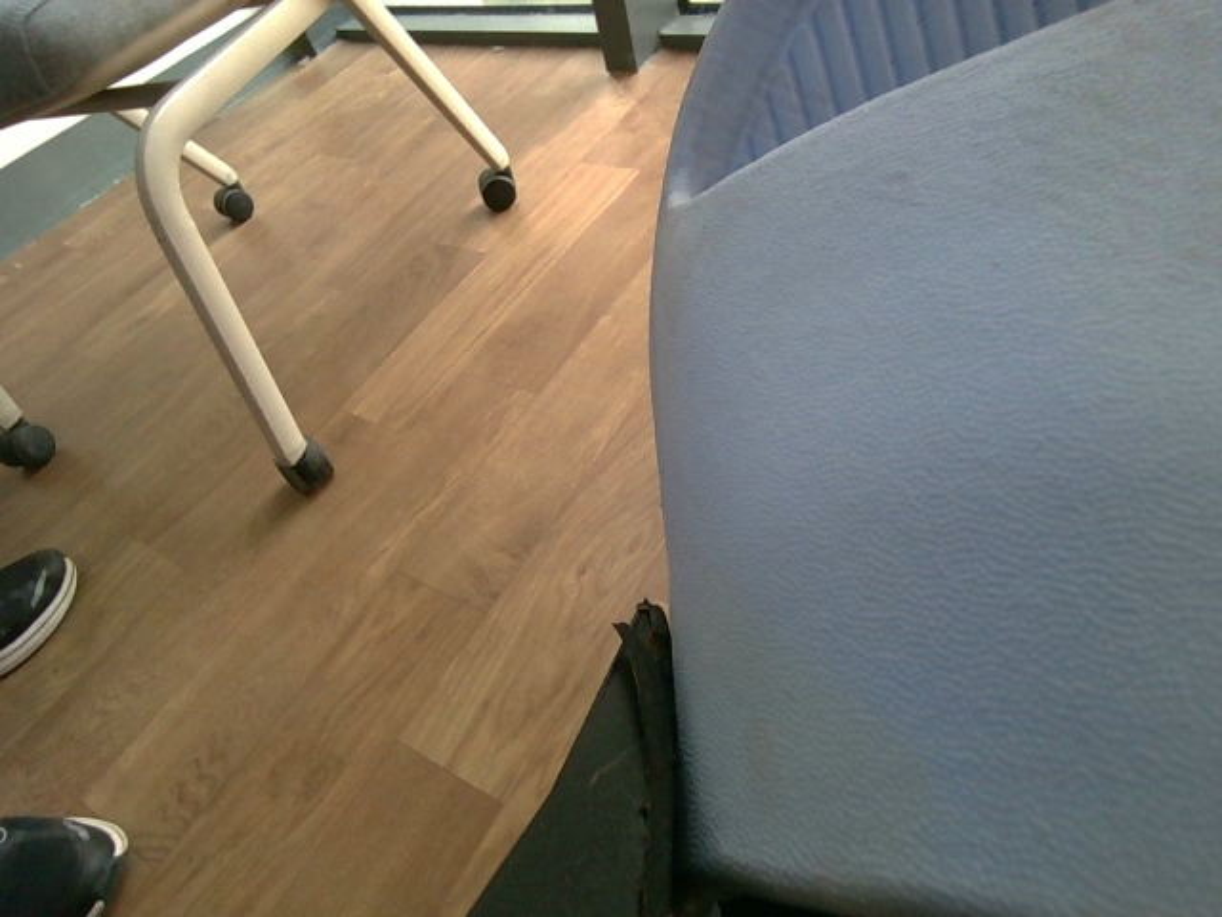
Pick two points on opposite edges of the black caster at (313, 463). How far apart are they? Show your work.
Real size ≈ 4.7 cm
Edges: (291, 484), (326, 452)
Size in the image = √((326 - 291)² + (484 - 452)²) = 47 px
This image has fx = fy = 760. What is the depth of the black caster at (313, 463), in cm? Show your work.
Depth = focal length · real size / size in the image = 760 · 4.7 / 47 = 76.0 cm
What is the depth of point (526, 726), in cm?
58.2
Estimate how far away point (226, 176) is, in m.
1.22
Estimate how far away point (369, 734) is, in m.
0.61
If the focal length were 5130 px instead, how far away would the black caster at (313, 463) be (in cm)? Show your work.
Depth = focal length · real size / size in the image = 5130 · 4.7 / 47 = 513.0 cm
